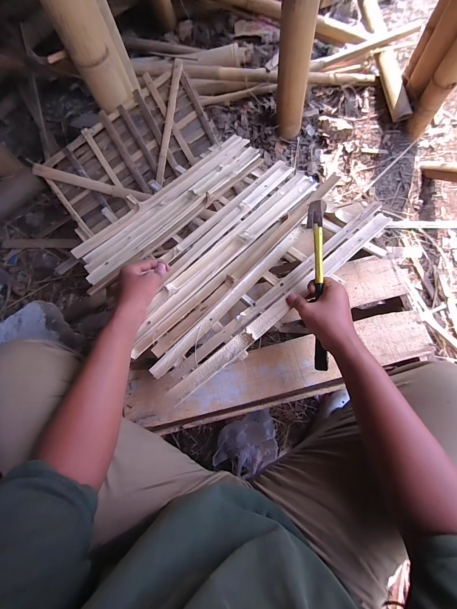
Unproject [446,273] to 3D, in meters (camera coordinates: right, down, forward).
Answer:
(0.722, -0.103, 0.851)

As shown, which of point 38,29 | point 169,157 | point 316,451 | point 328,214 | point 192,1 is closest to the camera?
point 316,451

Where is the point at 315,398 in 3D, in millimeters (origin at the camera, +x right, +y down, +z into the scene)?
(269, 290, 789)

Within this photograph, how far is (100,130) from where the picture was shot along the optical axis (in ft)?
2.419

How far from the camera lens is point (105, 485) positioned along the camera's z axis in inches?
14.45

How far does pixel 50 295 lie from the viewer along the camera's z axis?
0.894 metres

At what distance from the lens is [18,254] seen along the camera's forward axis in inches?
37.05

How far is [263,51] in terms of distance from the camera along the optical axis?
1.133m

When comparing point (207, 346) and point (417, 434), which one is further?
point (207, 346)

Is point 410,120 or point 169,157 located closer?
point 169,157

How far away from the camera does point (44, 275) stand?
931mm

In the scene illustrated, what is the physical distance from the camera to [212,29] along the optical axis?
3.807 feet

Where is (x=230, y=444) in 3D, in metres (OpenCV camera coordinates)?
(0.007, 0.391, 0.718)

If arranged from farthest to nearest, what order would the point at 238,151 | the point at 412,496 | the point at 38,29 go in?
the point at 38,29 > the point at 238,151 > the point at 412,496

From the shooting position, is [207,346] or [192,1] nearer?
[207,346]

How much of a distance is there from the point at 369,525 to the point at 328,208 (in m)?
0.539

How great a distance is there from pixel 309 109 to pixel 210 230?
2.752 feet

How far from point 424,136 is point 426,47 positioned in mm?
281

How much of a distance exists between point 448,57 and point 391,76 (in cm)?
20.0

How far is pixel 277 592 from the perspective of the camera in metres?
0.228

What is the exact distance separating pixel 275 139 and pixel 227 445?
1096 millimetres

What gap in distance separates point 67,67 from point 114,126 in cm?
28.3

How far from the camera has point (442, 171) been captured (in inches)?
33.82
